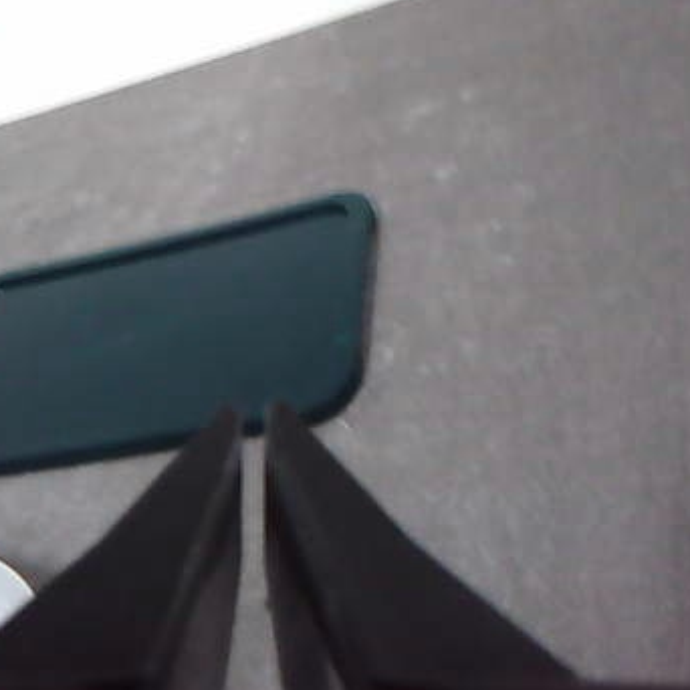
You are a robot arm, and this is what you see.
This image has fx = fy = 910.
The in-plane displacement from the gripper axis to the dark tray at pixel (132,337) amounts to 60 mm to the left and 155 mm down.
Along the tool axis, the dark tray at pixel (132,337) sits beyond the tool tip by 307 mm.
